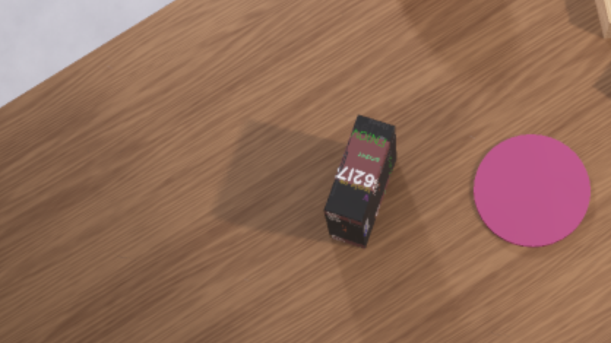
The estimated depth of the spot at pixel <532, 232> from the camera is 1.2 m.
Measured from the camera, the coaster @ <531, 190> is 1.2 m away.
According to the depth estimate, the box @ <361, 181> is 1.1 m from the camera.
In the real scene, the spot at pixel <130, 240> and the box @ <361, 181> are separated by 0.2 m, point to point.
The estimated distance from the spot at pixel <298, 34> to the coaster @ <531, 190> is 0.2 m.
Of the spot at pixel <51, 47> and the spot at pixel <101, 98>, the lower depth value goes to the spot at pixel <101, 98>.
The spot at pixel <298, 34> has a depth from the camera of 1.3 m.
